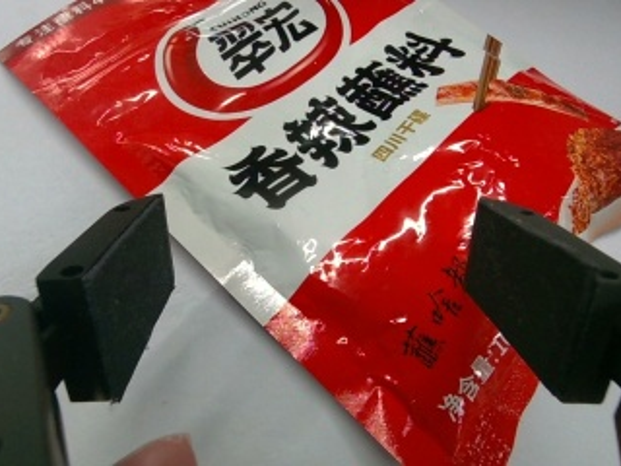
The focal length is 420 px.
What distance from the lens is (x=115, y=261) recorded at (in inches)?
2.98

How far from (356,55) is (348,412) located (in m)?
0.130

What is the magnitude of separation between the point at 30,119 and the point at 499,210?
164 millimetres

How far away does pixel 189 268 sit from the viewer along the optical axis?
0.132 metres

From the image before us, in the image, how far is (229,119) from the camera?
0.150 meters

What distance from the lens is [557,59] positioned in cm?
19.4

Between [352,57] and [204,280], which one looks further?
[352,57]

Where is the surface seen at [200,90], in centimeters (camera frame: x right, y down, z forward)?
(-4.1, -5.3, 15.5)

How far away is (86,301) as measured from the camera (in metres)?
0.067

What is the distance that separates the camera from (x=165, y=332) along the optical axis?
4.79 inches

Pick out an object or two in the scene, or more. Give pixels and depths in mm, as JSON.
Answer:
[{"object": "packet", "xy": [385, 195], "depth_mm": 133}]

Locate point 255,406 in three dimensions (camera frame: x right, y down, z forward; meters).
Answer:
(-0.015, 0.047, 0.114)

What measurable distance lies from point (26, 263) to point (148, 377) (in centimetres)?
5.5

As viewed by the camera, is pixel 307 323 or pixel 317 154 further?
pixel 317 154

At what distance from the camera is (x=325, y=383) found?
11.5 centimetres

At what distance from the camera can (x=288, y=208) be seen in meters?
0.131

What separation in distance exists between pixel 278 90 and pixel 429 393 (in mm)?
114

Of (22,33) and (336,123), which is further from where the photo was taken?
(22,33)
